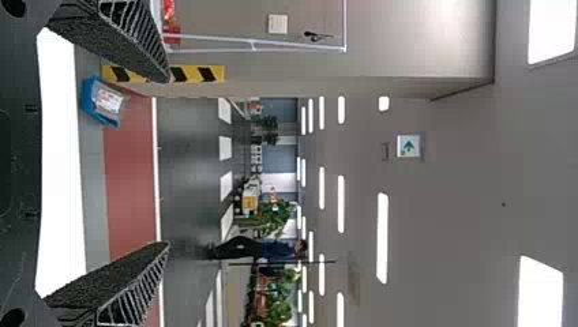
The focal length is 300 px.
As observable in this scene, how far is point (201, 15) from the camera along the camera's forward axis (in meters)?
1.957

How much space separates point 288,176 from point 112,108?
1157.1 centimetres

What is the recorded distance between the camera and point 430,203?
2957mm

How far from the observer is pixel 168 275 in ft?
10.655

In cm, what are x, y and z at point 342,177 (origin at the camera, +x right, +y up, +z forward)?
(117.3, -33.9, 646.6)

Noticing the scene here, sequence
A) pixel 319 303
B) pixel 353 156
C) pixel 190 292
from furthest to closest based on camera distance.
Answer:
pixel 319 303
pixel 353 156
pixel 190 292

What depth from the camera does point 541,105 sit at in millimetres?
1718

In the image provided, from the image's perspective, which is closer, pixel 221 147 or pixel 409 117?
pixel 409 117

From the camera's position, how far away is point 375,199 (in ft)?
14.771

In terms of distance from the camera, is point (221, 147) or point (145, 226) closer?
point (145, 226)

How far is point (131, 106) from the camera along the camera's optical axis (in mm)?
2403

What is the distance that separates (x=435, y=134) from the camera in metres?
2.845

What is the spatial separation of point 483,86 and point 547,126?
0.627 meters

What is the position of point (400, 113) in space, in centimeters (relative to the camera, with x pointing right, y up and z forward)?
(136.7, 59.9, 363.1)

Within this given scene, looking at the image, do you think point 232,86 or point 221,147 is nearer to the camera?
point 232,86

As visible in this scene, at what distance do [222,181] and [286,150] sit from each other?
250.81 inches

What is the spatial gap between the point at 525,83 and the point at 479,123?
455 millimetres

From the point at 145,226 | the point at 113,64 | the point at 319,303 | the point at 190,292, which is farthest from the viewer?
the point at 319,303

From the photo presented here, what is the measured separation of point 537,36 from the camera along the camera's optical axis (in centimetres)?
174.0

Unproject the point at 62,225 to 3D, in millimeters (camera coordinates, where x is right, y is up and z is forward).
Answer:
(-328, -91, 422)

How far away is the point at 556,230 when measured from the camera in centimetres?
163.5

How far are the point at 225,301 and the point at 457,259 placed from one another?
5.844 meters

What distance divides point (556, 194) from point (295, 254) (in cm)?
563.4
